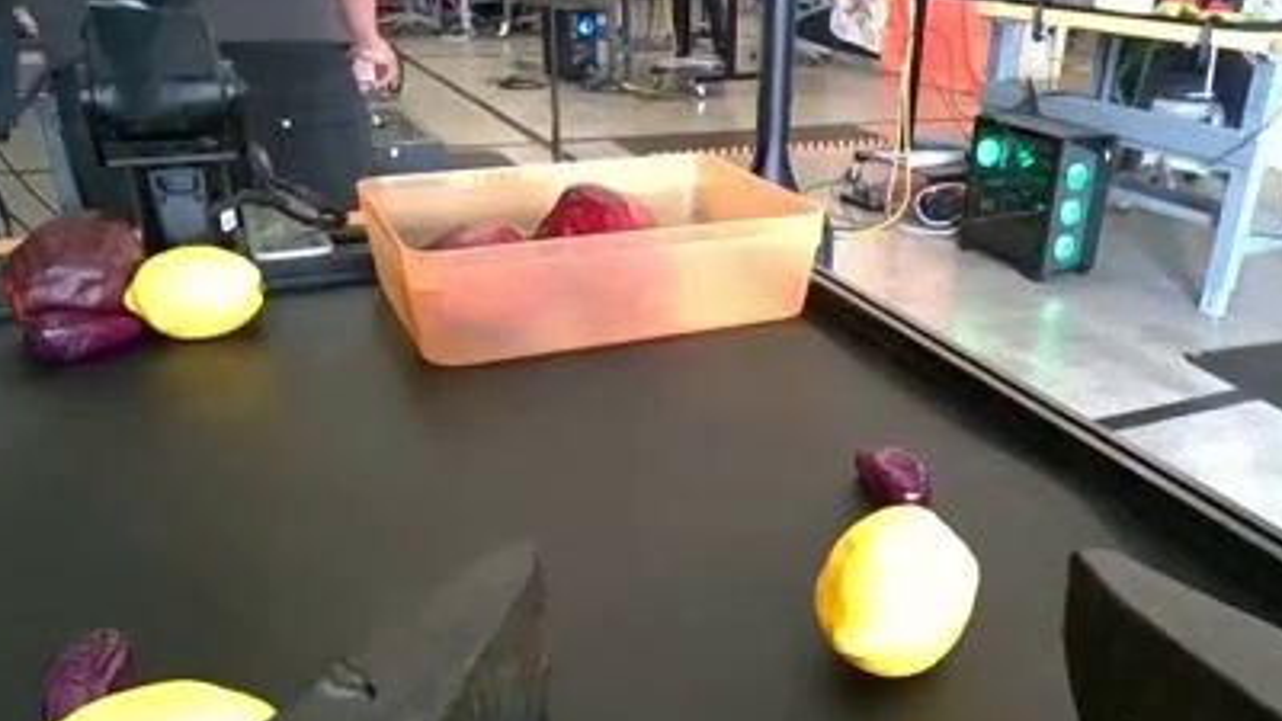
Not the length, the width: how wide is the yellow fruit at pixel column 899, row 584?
About 0.056 m
